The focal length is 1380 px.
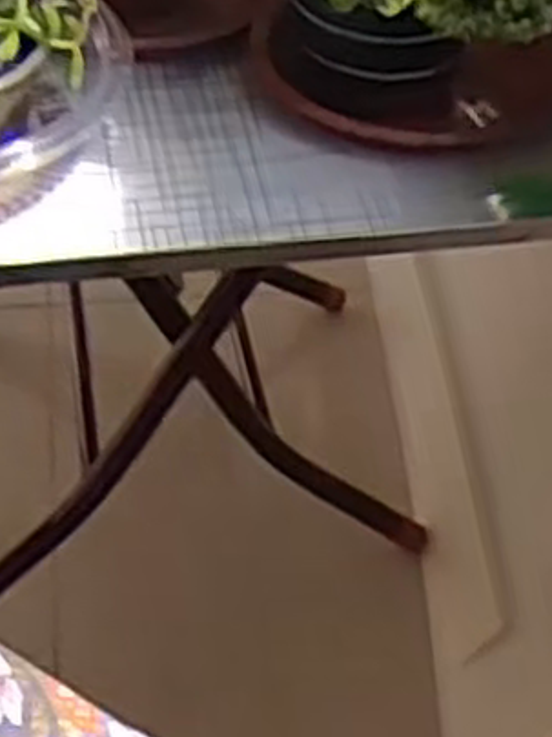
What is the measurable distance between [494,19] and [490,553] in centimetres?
56.8

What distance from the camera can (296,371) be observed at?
1472mm

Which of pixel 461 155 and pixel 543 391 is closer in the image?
pixel 461 155

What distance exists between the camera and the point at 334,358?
1459 mm

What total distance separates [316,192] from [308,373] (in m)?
0.658

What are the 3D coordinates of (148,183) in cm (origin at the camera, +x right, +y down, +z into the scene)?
(-7.5, -10.9, 81.9)

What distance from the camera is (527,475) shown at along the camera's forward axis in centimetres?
117.9

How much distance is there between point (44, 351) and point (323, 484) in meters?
0.357

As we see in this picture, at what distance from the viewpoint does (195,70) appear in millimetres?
903

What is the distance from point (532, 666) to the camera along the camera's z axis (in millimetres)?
1080

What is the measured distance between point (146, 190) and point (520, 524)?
0.512 meters

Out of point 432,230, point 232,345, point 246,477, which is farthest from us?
point 246,477

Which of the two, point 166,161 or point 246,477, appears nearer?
point 166,161

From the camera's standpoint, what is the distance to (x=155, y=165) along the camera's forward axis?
82.7 cm

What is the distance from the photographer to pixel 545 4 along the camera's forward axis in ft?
2.404

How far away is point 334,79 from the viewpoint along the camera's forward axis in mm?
874

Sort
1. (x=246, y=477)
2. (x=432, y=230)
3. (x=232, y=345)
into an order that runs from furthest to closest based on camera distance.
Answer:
(x=246, y=477) > (x=232, y=345) > (x=432, y=230)

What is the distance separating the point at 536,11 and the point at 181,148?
0.767 feet

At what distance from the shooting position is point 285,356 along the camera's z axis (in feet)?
4.820

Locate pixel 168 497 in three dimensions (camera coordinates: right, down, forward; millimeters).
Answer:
(-106, 127, 1362)

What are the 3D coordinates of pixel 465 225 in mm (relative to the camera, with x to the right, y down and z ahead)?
(109, -82, 799)

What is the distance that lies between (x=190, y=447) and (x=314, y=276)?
8.70 inches
